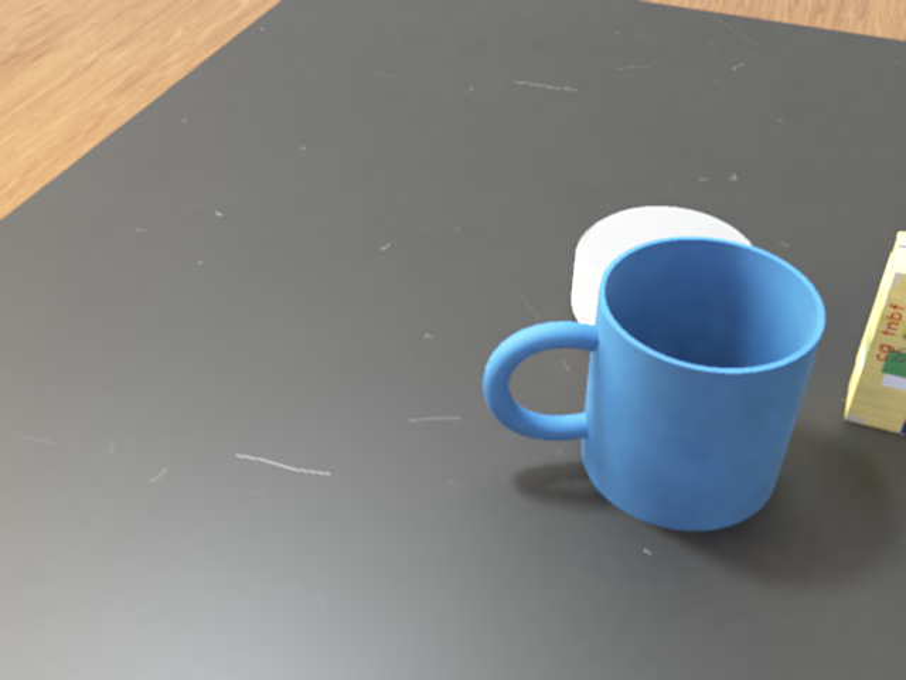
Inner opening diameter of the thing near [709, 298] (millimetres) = 76
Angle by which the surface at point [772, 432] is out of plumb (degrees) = 1
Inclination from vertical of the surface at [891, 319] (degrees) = 0
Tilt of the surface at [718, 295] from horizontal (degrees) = 90
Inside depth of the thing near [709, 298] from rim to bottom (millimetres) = 77
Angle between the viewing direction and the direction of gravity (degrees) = 50
